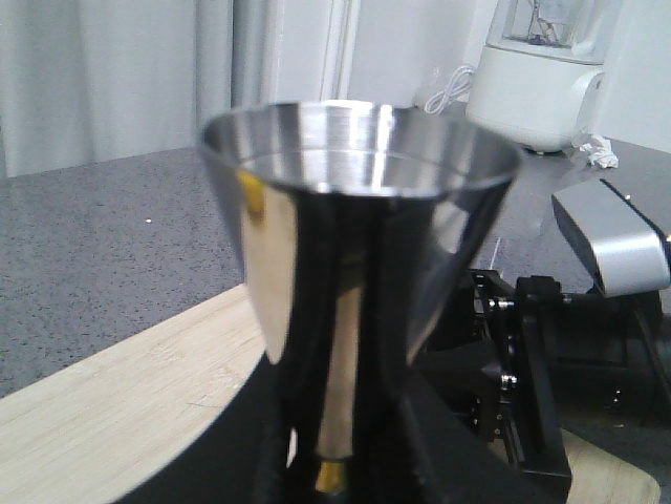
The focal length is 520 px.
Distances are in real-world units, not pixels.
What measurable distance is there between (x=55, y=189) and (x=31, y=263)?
0.147 metres

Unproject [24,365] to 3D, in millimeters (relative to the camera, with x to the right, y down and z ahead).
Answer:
(-181, 78, 303)

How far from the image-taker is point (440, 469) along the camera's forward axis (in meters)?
0.063

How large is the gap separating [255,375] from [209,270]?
35.0cm

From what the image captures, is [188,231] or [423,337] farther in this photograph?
[188,231]

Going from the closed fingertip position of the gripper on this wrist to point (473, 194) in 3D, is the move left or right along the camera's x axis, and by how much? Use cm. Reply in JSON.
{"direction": "right", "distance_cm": 1.7}

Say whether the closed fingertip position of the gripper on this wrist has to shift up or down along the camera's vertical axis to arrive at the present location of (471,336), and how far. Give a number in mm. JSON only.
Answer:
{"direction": "down", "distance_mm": 24}

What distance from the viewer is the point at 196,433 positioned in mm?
255

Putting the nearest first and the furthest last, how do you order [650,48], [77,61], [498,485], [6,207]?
[498,485], [6,207], [77,61], [650,48]

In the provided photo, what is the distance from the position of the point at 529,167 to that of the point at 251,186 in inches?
33.69

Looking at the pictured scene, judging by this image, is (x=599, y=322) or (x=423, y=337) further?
(x=599, y=322)

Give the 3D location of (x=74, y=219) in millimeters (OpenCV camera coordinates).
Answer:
(-235, -10, 470)

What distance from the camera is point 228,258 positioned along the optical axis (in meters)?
0.446

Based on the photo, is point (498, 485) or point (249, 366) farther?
point (249, 366)

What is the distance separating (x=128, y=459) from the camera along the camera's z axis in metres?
0.237

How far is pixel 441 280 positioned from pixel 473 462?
23 millimetres

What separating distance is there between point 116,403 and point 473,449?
0.243 metres

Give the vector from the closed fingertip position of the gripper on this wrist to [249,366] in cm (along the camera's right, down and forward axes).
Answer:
(-5.0, 4.6, 18.6)

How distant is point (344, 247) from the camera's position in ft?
0.196

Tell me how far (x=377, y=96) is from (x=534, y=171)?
0.353 m

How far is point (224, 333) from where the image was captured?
12.84 inches

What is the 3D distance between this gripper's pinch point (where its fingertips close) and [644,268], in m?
0.147

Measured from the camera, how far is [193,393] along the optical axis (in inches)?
10.95

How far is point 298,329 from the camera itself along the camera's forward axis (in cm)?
7.0

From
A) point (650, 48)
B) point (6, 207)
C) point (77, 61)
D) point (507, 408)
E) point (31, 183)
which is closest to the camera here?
point (507, 408)

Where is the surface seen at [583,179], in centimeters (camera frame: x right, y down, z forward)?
(39.6, -8.3, 83.3)

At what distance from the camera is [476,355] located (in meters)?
0.232
